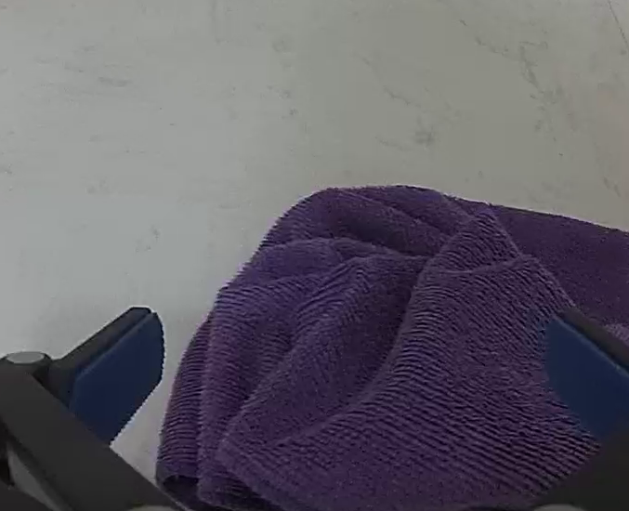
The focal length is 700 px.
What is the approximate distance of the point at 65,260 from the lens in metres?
0.255

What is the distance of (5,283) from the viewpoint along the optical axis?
0.247 meters

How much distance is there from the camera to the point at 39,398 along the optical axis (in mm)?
88

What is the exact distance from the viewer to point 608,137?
31.5cm

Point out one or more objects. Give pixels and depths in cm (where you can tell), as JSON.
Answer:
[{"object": "purple towel", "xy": [435, 339]}, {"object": "white table", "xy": [156, 78], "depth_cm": 29.9}]

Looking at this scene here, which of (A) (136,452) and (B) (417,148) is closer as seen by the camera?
(A) (136,452)

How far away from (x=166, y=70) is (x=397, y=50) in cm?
11.2

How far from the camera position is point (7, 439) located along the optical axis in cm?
8.1

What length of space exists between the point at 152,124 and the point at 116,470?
0.234 metres

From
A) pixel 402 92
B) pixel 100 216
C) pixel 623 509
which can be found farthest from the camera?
pixel 402 92

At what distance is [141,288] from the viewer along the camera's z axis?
254 millimetres

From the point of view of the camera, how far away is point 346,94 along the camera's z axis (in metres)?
0.308

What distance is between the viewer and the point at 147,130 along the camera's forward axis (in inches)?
11.27

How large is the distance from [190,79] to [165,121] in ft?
0.084

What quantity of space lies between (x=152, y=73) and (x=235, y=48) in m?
0.041

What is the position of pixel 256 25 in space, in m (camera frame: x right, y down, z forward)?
(-0.029, -0.111, 0.321)

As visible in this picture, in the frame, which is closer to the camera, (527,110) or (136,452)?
(136,452)

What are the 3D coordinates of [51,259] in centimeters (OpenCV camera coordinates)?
(-10.2, 0.4, 25.4)
